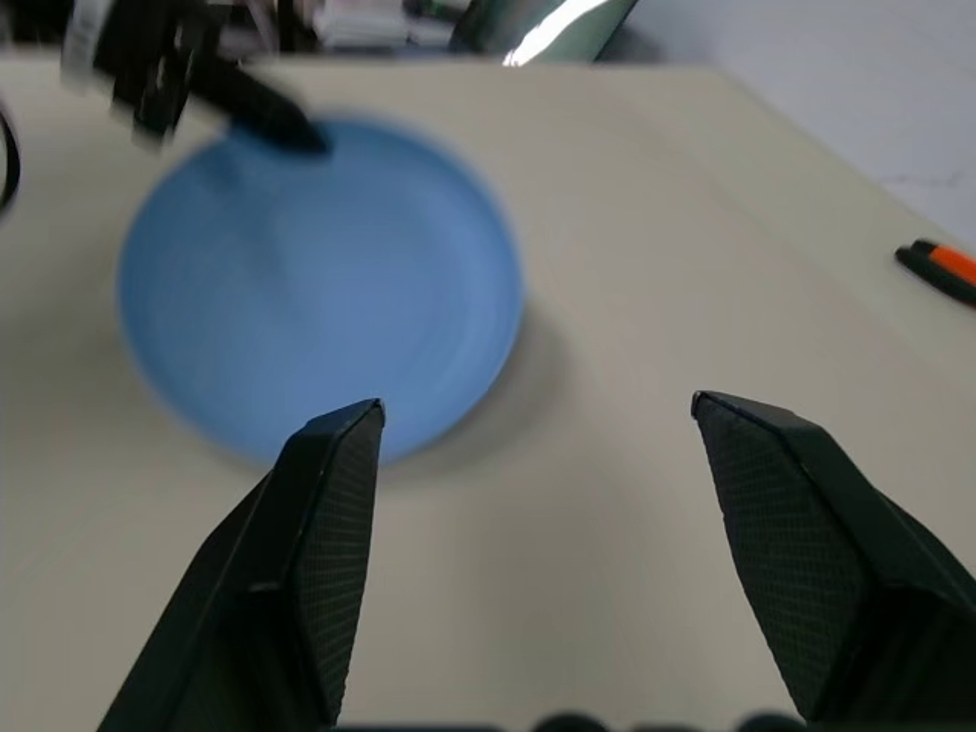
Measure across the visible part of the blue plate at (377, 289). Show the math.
True size: about 18.4 cm
Opposite edges: (118, 289), (523, 289)
Size in pixels = 523 - 118 = 405 px
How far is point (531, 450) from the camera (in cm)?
29.5
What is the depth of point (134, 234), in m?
0.271
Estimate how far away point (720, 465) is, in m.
0.097
